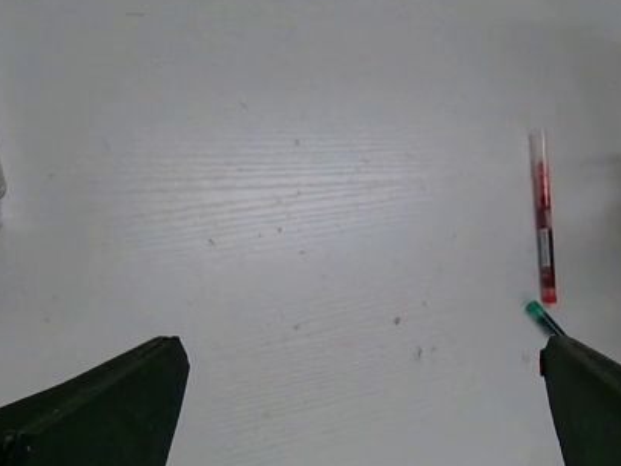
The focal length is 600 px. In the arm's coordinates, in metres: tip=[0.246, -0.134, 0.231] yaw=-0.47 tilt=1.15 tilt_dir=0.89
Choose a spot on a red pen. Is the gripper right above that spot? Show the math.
Red pen: at (538, 140)
Where the gripper would land: (215, 385)
Gap right in the image ≈ 0.245 m
Gap up in the image ≈ 0.198 m
Image right, in the arm's axes = (cos(yaw), sin(yaw)) = (cos(-0.47), sin(-0.47)) = (0.892, -0.453)
Image up, in the arm's axes = (-sin(yaw), cos(yaw)) = (0.453, 0.892)
Move = gap right × image right + gap up × image up = 0.245 × (0.892, -0.453) + 0.198 × (0.453, 0.892) = (0.308, 0.066) m
Goal = tip + move = (0.246, -0.134) + (0.308, 0.066) = (0.554, -0.068) m
Distance to move = √(0.308² + 0.066²) = 0.315 m
Lined up (within 0.02 m)? 0.315 ≥ 0.02, so no
